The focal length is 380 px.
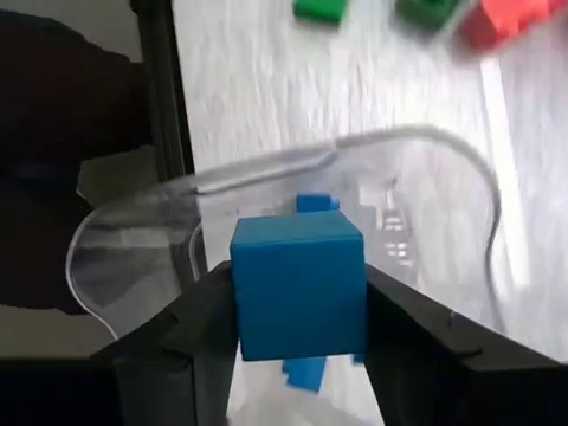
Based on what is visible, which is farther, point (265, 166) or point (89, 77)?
point (89, 77)

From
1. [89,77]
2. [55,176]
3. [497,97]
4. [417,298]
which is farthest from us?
[55,176]

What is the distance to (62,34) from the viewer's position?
0.529 meters

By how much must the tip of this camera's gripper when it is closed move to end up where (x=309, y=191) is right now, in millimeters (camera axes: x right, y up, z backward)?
(11, 33, -138)

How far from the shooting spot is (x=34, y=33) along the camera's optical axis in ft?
1.672

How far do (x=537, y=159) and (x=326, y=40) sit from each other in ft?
0.475

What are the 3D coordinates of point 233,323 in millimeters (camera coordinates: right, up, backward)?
(-12, -25, -87)

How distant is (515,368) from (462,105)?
214mm

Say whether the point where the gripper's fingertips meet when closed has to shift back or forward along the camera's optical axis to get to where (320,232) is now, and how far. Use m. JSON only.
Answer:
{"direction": "back", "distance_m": 0.019}

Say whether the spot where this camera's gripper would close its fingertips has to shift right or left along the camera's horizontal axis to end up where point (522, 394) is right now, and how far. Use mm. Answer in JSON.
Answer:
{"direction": "right", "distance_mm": 26}

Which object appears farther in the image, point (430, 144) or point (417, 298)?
point (430, 144)

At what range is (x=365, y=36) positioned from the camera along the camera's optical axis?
238 mm

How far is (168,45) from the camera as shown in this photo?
0.252m

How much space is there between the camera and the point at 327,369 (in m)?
0.253

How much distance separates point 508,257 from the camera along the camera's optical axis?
0.236 metres

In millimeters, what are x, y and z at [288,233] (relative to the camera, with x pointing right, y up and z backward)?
(1, -5, -93)

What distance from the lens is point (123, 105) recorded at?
0.531 m

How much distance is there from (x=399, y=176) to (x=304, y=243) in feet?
0.562

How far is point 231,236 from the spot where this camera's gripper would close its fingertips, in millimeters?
152

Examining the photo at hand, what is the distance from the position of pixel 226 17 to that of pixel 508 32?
0.539 feet

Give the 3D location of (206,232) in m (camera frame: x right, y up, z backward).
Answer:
(-0.053, -0.013, -0.258)

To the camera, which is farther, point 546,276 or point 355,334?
point 546,276

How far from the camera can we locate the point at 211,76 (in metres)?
0.252

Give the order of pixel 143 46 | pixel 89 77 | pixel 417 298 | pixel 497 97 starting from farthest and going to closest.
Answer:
pixel 89 77, pixel 143 46, pixel 497 97, pixel 417 298

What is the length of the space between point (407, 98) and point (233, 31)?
119 mm

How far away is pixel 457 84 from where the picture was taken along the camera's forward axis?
0.765 ft

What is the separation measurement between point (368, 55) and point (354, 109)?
3.4 cm
